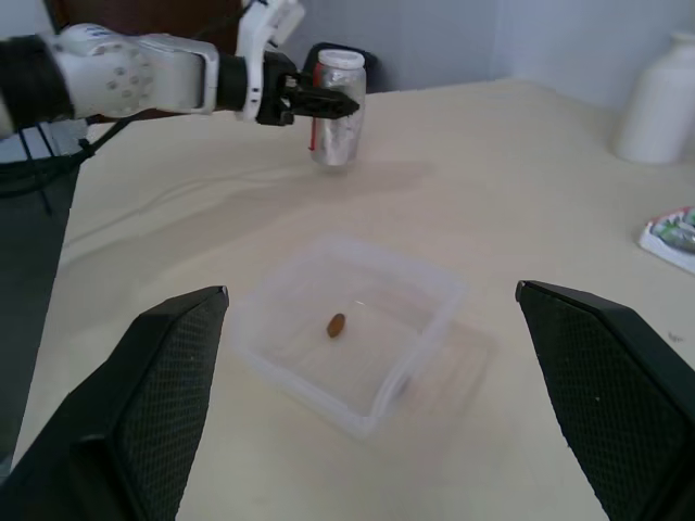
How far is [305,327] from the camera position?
29.1 cm

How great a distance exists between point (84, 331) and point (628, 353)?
317 mm

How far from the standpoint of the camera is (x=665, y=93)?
469 mm

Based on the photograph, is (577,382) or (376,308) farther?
(376,308)

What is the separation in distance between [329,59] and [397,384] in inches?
12.18

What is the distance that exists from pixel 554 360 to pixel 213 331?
71mm

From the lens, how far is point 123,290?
323 mm

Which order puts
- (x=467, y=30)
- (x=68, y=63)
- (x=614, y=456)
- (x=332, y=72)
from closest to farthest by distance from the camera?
(x=614, y=456), (x=68, y=63), (x=332, y=72), (x=467, y=30)

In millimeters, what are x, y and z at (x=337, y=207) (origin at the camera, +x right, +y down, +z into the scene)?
(-6, -52, 417)

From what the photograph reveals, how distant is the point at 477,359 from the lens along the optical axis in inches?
10.62

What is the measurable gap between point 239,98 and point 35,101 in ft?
0.480

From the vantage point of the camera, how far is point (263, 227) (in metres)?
0.391

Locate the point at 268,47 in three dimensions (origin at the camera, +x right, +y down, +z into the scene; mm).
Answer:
(-65, -187, 370)

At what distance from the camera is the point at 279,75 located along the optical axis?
1.211ft

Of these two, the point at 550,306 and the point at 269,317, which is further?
the point at 269,317

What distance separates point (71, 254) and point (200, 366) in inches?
13.57

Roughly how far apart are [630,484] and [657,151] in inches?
22.44

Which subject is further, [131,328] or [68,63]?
[68,63]

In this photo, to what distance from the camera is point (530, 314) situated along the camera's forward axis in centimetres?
9.7

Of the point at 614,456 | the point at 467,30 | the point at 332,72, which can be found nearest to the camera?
the point at 614,456

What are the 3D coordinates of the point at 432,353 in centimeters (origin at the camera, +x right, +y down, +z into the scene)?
(5.7, 5.8, 27.4)

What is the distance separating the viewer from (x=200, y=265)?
13.64 inches

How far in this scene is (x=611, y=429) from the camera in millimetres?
69
